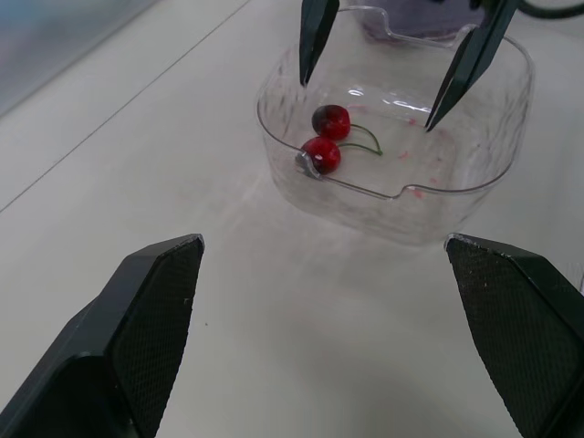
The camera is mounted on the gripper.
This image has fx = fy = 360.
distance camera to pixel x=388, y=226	9.8 inches
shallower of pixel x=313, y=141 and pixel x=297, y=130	Pixel x=313, y=141
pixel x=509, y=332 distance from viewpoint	2.9 inches
